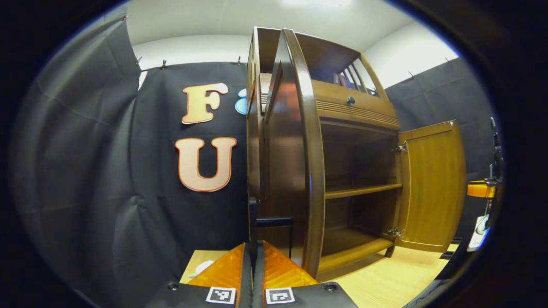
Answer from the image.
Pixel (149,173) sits seventy-two centimetres from the camera.
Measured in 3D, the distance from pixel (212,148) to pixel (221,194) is twenty-nine centimetres.
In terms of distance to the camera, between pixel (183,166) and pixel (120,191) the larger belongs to pixel (183,166).
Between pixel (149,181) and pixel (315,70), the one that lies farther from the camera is pixel (315,70).
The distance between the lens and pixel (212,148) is eighty-three centimetres.
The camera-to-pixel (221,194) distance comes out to eighty-three centimetres.
